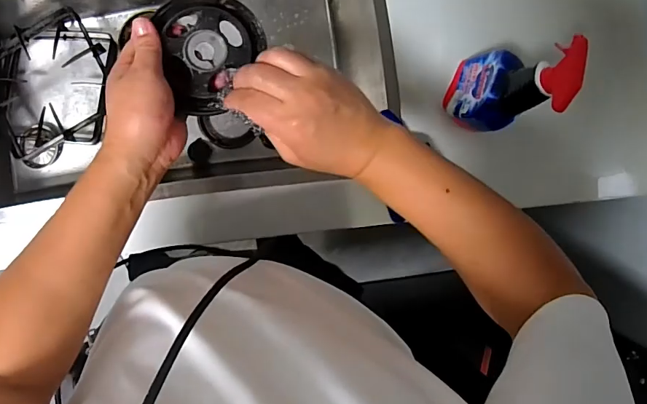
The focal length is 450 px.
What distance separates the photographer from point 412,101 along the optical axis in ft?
2.28

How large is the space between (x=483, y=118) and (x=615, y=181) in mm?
482

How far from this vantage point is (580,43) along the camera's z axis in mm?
454

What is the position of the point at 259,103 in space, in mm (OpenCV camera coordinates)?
(-52, -85, 375)

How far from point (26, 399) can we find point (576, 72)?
64.8cm

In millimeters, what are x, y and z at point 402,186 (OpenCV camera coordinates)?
(71, -14, 398)

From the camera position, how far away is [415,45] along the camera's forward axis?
26.87 inches

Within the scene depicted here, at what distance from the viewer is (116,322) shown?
36.2 centimetres

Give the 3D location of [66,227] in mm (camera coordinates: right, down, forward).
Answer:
(-204, 17, 315)

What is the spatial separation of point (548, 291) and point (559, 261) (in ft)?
0.09

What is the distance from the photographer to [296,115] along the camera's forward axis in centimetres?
36.9

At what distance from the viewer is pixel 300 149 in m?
0.39

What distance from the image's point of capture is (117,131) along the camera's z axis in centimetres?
34.7

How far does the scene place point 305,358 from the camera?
0.913 feet

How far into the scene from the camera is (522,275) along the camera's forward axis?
0.35m

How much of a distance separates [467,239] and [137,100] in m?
0.30
